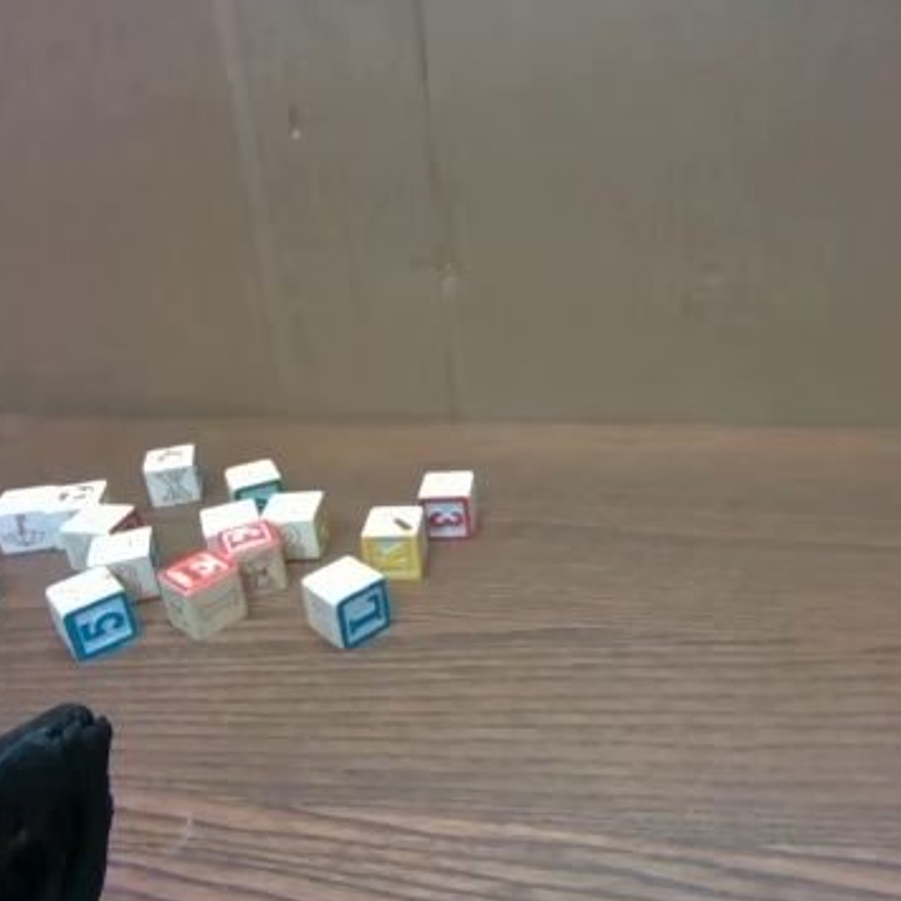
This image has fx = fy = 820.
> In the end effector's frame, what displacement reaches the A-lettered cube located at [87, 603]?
left by 22.6 cm, down by 16.2 cm and forward by 25.9 cm
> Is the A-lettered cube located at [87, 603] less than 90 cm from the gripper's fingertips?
yes
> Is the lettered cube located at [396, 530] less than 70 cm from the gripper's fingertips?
yes
